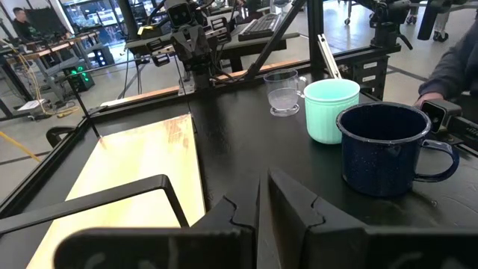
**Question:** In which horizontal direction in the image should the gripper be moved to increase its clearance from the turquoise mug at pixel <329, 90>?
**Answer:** left

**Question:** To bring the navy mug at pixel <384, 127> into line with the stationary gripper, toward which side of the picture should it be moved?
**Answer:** left

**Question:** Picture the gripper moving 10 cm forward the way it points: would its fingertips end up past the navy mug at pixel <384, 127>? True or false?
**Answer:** false

